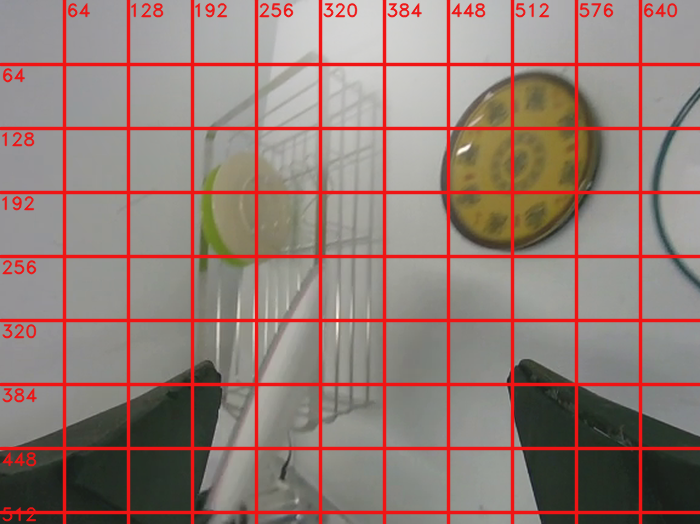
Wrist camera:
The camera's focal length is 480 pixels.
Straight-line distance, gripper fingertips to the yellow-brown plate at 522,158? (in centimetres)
roughly 32.3 cm
